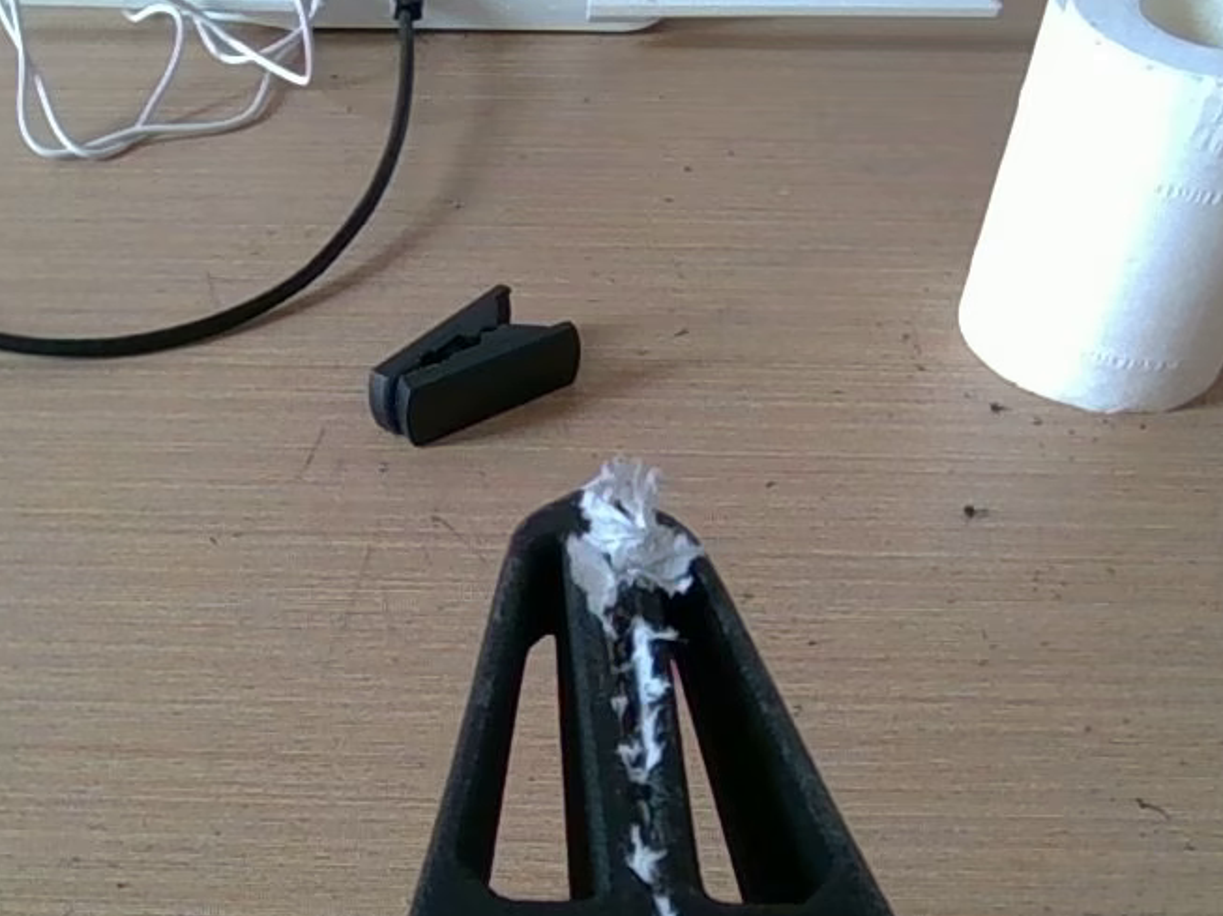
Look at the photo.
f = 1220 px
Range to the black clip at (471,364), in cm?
Roughly 35.2 centimeters.
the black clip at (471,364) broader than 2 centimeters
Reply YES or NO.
YES
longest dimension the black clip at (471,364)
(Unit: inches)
Somewhere around 2.5 inches.
